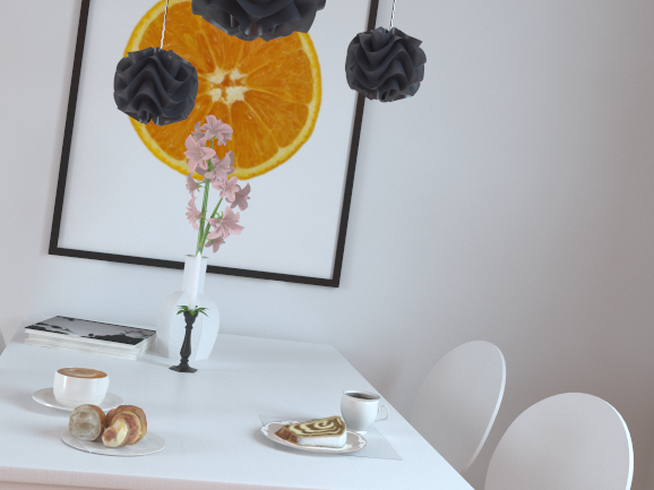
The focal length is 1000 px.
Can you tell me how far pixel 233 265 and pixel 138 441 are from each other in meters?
1.17

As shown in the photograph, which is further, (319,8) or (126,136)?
(126,136)

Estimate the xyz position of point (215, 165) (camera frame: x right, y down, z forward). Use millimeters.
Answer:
(-264, -189, 2378)

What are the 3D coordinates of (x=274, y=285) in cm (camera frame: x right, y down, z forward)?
(-15, 11, 283)

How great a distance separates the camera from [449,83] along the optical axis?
113 inches

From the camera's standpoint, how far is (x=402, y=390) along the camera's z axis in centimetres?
293

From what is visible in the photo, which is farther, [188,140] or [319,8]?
[188,140]

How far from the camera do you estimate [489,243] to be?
2.94m

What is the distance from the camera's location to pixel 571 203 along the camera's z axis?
298 cm

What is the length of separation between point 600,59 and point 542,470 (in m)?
1.36

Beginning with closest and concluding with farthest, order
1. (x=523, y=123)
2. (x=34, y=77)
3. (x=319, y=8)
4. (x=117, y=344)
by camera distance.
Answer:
(x=319, y=8), (x=117, y=344), (x=34, y=77), (x=523, y=123)

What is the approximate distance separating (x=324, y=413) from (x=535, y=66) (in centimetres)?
138

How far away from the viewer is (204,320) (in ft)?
7.71

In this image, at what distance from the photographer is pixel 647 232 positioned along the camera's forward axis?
3031mm

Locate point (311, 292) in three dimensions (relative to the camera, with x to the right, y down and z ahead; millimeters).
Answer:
(-43, 134, 2852)

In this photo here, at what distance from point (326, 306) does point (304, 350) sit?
20 cm

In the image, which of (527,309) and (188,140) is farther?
(527,309)

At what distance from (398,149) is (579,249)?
2.08 feet

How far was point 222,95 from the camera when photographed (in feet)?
8.99

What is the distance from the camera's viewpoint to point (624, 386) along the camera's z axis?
306 cm

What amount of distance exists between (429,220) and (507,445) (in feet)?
2.77

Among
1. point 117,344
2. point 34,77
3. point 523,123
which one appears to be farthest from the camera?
point 523,123

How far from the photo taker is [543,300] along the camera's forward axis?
2.99 meters
